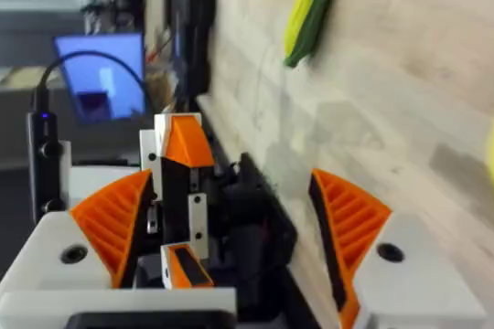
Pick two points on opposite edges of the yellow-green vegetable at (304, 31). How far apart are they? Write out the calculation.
True size ~ 3.9 cm
Endpoints: (286, 26), (320, 36)
Size in pixels = sqrt((320 - 286)**2 + (36 - 26)**2) = 35 px
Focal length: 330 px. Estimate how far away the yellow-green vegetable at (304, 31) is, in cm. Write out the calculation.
Distance from the camera = focal length * true size / size in pixels = 330 * 3.9 / 35 = 36.8 cm
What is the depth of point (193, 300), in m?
0.11
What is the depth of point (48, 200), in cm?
36.3
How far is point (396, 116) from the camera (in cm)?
27.0
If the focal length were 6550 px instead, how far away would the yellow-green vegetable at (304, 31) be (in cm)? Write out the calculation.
Distance from the camera = focal length * true size / size in pixels = 6550 * 3.9 / 35 = 729.9 cm
